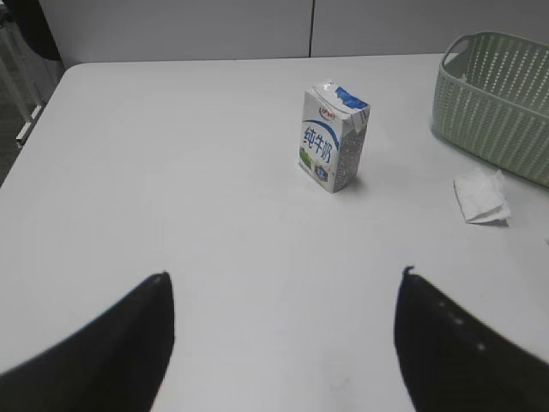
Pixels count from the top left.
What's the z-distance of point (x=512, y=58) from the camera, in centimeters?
55.3 cm
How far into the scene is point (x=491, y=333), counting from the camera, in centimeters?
8.7 cm
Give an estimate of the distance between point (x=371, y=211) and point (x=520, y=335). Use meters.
0.177 m
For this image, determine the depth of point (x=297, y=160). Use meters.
0.523 m
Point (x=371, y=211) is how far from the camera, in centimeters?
46.6 cm
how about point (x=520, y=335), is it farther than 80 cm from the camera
No
